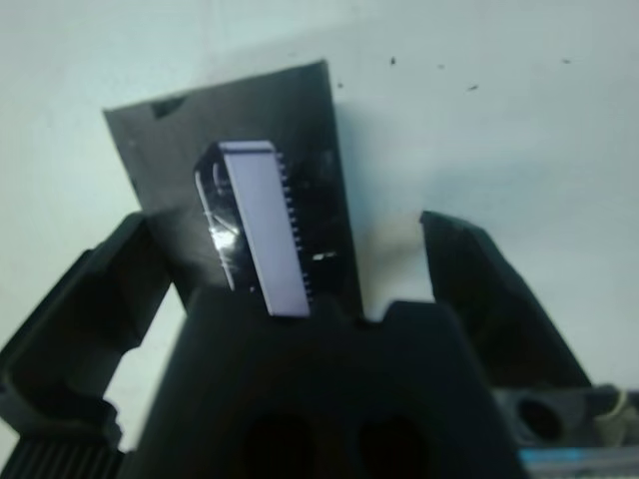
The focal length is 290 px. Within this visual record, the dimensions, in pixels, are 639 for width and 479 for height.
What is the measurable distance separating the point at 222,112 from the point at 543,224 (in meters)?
0.135

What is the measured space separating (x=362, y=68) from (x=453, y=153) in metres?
0.049

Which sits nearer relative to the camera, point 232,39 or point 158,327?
point 232,39

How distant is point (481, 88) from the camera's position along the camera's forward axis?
0.113 meters

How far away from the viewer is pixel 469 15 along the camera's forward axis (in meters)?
0.108

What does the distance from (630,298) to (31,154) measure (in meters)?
0.278

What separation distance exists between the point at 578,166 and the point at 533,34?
5.6cm

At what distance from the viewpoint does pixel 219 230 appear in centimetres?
9.2

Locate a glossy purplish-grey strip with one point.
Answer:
(264, 226)

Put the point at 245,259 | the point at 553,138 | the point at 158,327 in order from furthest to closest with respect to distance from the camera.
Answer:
the point at 158,327, the point at 553,138, the point at 245,259

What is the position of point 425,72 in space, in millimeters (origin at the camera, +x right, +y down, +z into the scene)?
(46, -65, 112)

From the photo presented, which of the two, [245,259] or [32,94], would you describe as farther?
[32,94]

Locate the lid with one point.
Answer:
[241, 130]

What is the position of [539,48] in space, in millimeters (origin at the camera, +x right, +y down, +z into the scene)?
(90, -74, 110)

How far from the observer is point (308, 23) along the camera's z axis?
11.0cm

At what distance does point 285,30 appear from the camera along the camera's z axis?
11.0 centimetres

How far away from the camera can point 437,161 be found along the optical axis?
11.9 cm

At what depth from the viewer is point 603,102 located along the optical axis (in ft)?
0.374

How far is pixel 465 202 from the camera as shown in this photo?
12.3cm
